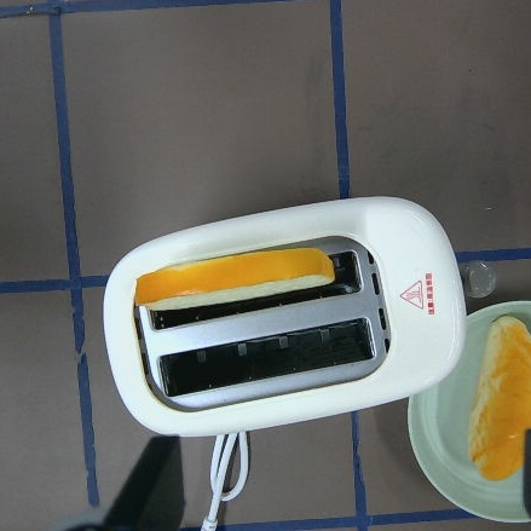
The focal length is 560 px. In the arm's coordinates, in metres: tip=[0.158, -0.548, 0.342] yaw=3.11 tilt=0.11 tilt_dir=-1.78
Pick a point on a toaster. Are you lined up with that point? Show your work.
Toaster: pixel (365, 340)
Going straight down, the gripper lands at: (321, 329)
Error right in the picture ~ 0.026 m
Error up in the picture ~ -0.006 m
Picture right, in the arm's axes = (cos(yaw), sin(yaw)) = (cos(3.11), sin(3.11)) = (-1.000, 0.032)
Picture up, in the arm's axes = (-sin(yaw), cos(yaw)) = (-0.032, -1.000)
Move = error right * picture right + error up * picture up = 0.026 * (-1.000, 0.032) + (-0.006) * (-0.032, -1.000) = (-0.026, 0.007) m
Target = tip + move = (0.158, -0.548) + (-0.026, 0.007) = (0.132, -0.541) m
Distance to move = sqrt((-0.026)**2 + 0.007**2) = 0.027 m
Lined up (within 0.02 m)? 0.027 >= 0.02, so no
